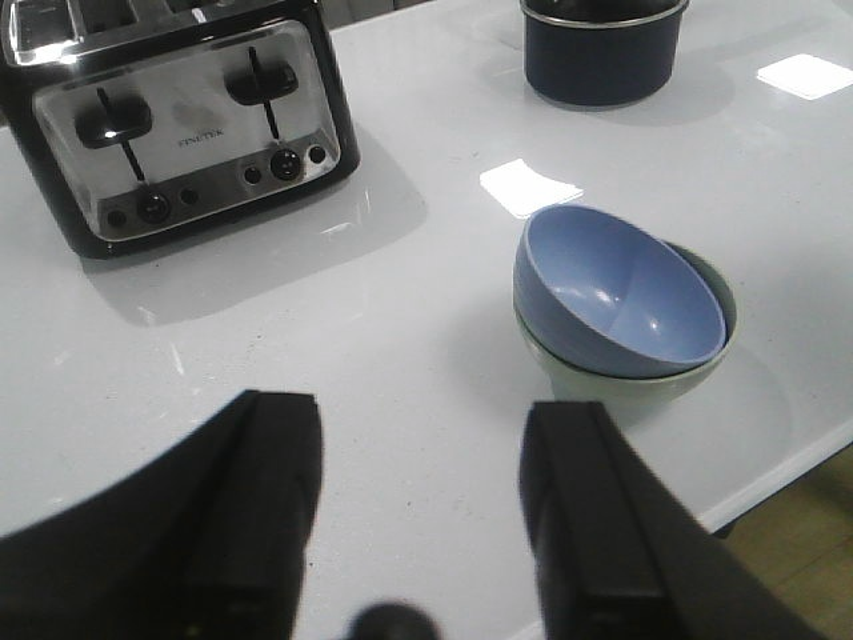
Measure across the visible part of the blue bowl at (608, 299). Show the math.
Real span ≈ 12.7 cm
Edges: (516, 258), (722, 344)
Apparent span = √((722 − 516)² + (344 − 258)²) = 223 px
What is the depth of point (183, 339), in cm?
50.2
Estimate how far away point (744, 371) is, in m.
0.425
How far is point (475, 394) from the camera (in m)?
0.437
